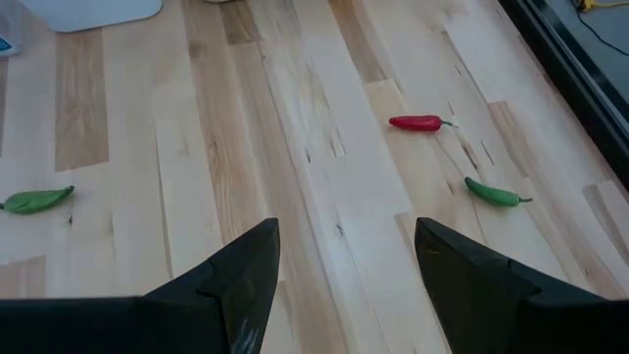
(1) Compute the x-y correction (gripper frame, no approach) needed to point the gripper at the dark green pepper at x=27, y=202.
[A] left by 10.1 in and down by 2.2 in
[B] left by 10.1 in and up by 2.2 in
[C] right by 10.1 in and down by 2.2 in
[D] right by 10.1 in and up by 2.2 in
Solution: [A]
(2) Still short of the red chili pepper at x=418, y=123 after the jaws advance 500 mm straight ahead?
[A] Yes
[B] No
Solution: [B]
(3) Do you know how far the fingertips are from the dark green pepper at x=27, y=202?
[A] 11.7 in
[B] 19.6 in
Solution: [A]
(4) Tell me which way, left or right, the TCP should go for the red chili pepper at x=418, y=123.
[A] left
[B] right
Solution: [B]
